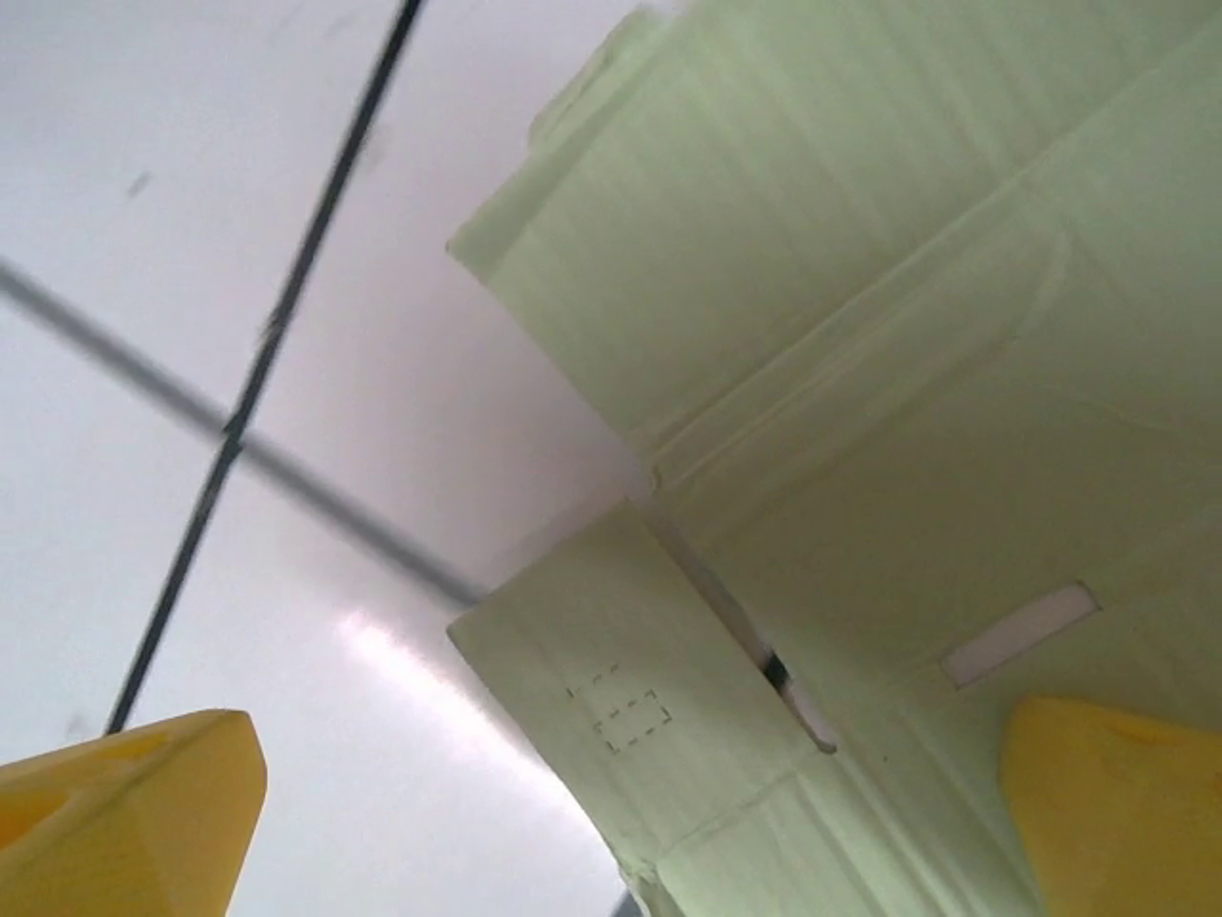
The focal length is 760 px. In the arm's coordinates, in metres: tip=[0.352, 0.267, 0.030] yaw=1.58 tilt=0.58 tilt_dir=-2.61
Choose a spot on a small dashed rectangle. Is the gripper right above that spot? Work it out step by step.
Small dashed rectangle: at (625, 707)
Going straight down, the gripper lands at: (664, 704)
Gap right in the image ≈ -0.006 m
Gap up in the image ≈ -0.001 m
Image right, in the arm's axes = (cos(yaw), sin(yaw)) = (cos(1.58), sin(1.58)) = (-0.009, 1.000)
Image up, in the arm's axes = (-sin(yaw), cos(yaw)) = (-1.000, -0.009)
Move = gap right · image right + gap up · image up = -0.006 · (-0.009, 1.000) + (-0.001) · (-1.000, -0.009) = (0.001, -0.006) m
New position = tip + move = (0.352, 0.267) + (0.001, -0.006) = (0.353, 0.261) m
Length of the move = √(0.001² + (-0.006)²) = 0.006 m
Lined up (within 0.02 m)? 0.006 < 0.02, so yes
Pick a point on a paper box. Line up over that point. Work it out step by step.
Paper box: at (896, 287)
Going straight down, the gripper lands at: (664, 704)
Gap right in the image ≈ 0.034 m
Gap up in the image ≈ 0.057 m
Image right, in the arm's axes = (cos(yaw), sin(yaw)) = (cos(1.58), sin(1.58)) = (-0.009, 1.000)
Image up, in the arm's axes = (-sin(yaw), cos(yaw)) = (-1.000, -0.009)
Move = gap right · image right + gap up · image up = 0.034 · (-0.009, 1.000) + 0.057 · (-1.000, -0.009) = (-0.057, 0.033) m
New position = tip + move = (0.352, 0.267) + (-0.057, 0.033) = (0.295, 0.300) m
Length of the move = √((-0.057)² + 0.033²) = 0.066 m
Already lined up (within 0.02 m)? 0.066 ≥ 0.02, so no
